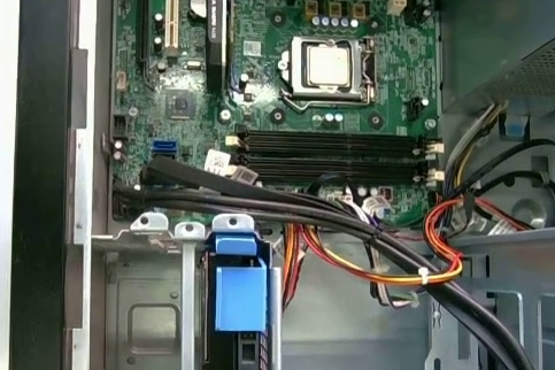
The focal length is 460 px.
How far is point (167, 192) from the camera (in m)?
0.266
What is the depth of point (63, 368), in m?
0.164
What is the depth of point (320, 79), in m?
0.334
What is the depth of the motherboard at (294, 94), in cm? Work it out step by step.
Physical span ≈ 24.5 cm
Edge pixels: (113, 94), (437, 94)
Span in pixels = 437 - 113 = 324 px
Depth = focal length · physical span / span in pixels = 460 · 24.5 / 324 = 34.8 cm
